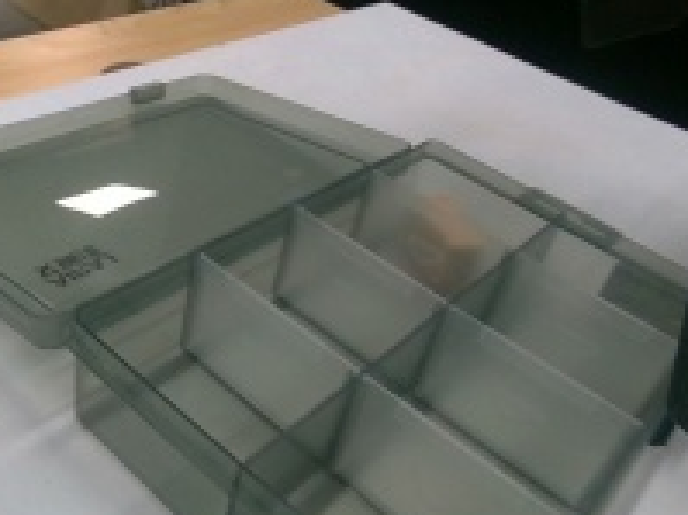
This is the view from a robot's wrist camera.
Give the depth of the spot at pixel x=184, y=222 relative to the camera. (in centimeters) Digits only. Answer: 30.6
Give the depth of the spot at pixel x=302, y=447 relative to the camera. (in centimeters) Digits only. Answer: 19.9
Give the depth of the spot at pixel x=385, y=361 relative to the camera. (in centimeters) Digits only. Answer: 21.7
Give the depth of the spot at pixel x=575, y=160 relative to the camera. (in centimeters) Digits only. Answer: 45.5
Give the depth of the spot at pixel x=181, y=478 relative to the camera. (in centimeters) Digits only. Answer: 19.1
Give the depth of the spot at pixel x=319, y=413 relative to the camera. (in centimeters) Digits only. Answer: 19.4
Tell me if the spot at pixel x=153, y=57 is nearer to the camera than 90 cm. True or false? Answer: True.
